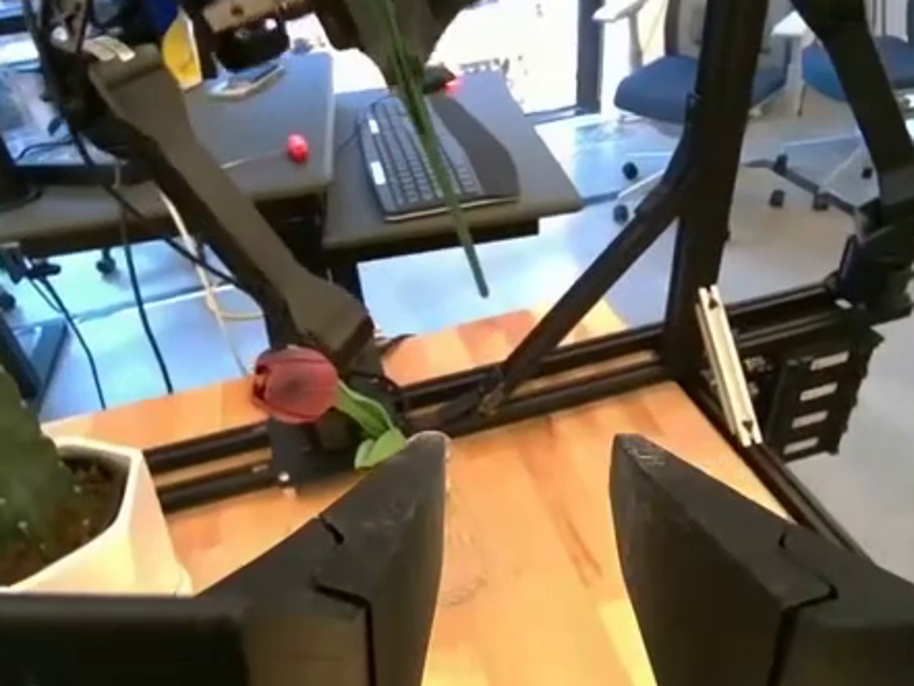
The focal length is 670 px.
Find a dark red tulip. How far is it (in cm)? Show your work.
Pixel: (297, 382)
Edge pixels: (253, 385), (336, 385)
Apparent size = 336 − 253 = 83 px
Physical size ≈ 7.4 cm
Distance = focal length × physical size ÷ apparent size = 670 × 7.4 ÷ 83 = 59.7 cm
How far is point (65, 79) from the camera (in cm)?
46.3
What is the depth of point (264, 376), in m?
0.571
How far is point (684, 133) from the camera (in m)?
0.563
